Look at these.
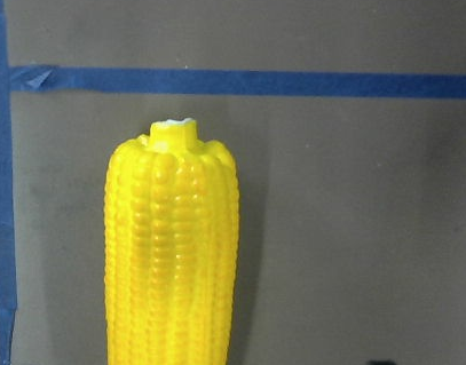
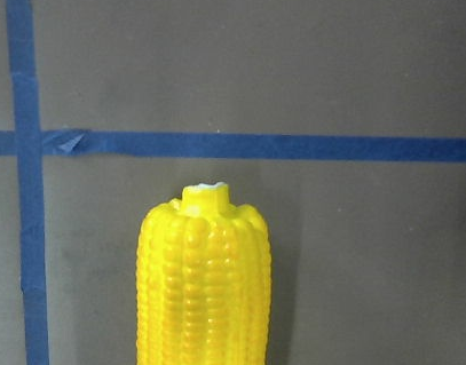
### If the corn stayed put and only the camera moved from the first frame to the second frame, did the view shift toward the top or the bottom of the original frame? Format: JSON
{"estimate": "the top"}

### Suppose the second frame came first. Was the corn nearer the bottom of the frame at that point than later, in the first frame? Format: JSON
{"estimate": "yes"}

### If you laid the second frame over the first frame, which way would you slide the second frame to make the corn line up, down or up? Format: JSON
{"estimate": "up"}

